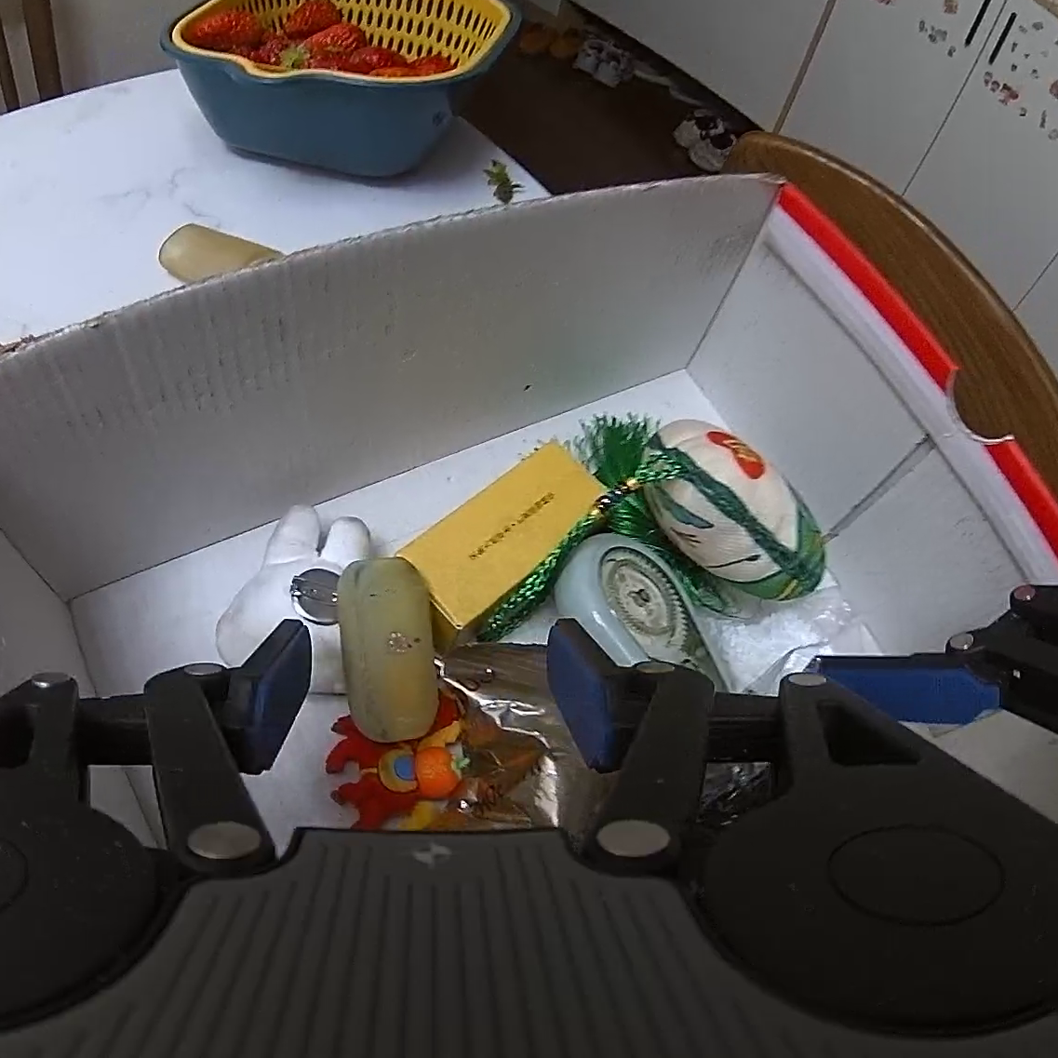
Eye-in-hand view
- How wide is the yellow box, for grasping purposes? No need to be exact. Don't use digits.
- Three centimetres.
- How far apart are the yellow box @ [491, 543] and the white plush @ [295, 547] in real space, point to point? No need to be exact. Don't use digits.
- Six centimetres.
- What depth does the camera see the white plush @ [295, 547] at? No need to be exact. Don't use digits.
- Twenty-one centimetres.
